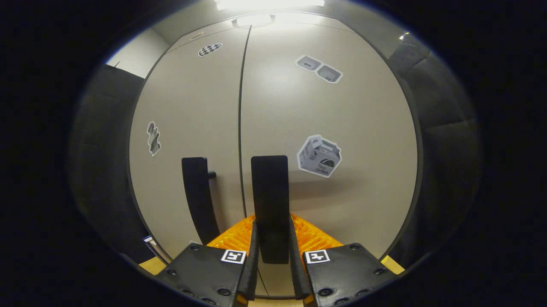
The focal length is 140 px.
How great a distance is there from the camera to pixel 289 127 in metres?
0.15

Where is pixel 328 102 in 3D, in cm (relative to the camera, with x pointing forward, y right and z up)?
(14.4, 6.5, 7.4)

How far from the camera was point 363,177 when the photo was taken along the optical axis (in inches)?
5.61

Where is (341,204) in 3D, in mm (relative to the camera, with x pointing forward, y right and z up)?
(145, 83, -67)

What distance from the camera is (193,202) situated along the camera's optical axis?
0.11 m

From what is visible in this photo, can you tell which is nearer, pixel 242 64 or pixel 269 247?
pixel 269 247

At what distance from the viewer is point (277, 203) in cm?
10.8

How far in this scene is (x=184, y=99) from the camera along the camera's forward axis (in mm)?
155

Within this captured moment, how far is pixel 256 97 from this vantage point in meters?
0.15

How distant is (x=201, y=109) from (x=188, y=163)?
0.312 feet

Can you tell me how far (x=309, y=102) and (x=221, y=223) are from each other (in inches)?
8.25

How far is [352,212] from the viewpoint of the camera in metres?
0.14

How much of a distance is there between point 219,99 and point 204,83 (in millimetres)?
47

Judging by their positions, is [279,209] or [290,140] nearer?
[279,209]

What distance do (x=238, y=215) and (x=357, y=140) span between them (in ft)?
0.60

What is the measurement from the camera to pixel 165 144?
156 millimetres

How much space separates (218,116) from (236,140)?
4.5 cm

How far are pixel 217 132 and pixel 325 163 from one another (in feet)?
0.44

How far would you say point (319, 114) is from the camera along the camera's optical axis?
5.74 inches

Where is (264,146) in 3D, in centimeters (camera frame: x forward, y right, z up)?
(15.0, -1.1, 1.3)
